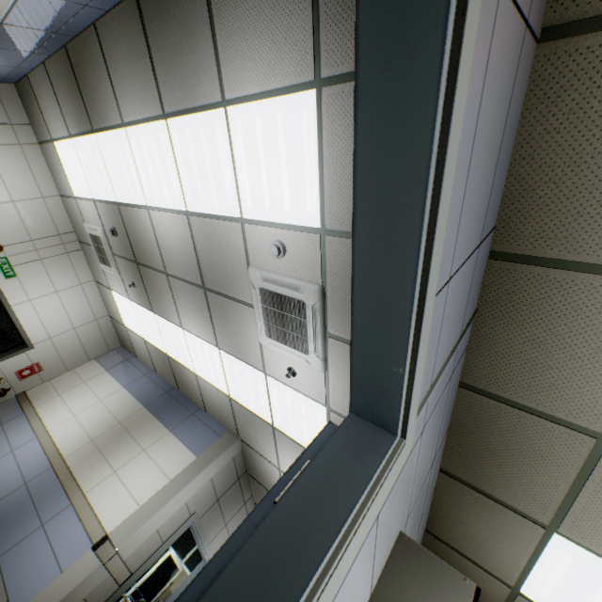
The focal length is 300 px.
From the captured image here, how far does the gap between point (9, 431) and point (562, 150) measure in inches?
352

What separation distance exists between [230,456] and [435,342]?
17.2ft

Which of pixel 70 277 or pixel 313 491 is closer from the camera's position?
pixel 313 491

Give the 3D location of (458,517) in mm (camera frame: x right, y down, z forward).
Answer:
(1456, 2003, 2781)

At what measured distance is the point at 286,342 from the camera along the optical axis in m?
3.31

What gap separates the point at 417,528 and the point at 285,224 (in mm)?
2816

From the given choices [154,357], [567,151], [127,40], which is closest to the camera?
[567,151]

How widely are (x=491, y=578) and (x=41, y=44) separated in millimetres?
7888

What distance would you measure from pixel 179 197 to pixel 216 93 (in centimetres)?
136

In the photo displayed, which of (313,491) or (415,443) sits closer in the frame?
(313,491)

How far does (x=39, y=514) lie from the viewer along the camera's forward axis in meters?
4.50

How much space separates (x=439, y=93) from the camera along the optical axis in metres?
0.63

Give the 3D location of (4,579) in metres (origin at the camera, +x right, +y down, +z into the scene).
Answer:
(-3.76, 3.54, 3.82)

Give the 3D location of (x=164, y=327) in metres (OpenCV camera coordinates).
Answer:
(-2.59, 0.51, 5.69)

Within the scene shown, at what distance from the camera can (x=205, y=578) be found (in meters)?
0.86

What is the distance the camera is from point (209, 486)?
5164 mm

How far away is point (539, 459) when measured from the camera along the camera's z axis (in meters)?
2.08

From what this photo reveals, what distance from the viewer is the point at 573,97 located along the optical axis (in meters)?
1.33

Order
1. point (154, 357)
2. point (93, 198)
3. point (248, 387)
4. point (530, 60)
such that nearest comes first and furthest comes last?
1. point (530, 60)
2. point (248, 387)
3. point (93, 198)
4. point (154, 357)

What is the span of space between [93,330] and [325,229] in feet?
25.5

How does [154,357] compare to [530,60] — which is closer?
[530,60]

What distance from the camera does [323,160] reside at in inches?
88.0

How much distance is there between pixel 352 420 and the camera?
1188 millimetres
